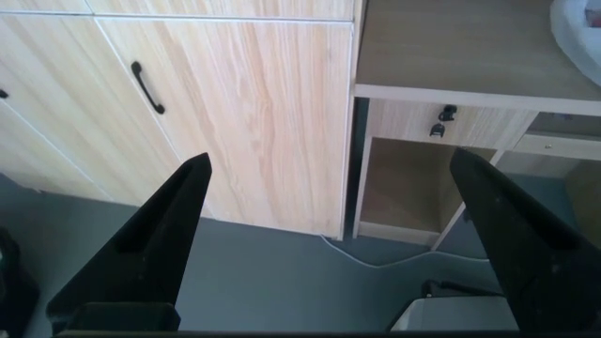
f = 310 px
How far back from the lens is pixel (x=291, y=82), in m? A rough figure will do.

Around 0.56 m.

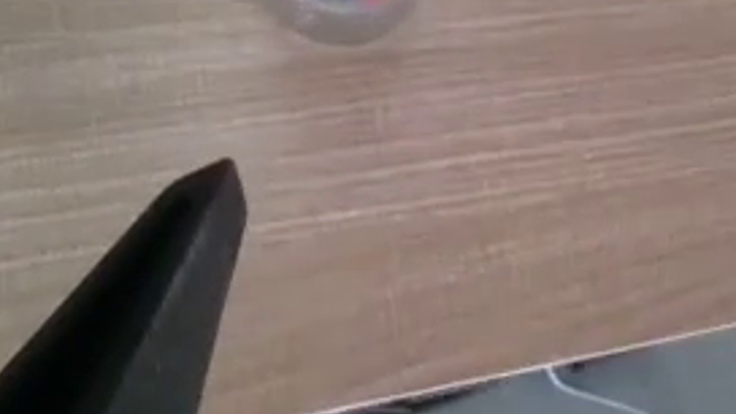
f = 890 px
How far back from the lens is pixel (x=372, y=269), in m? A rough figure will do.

Around 0.29 m.

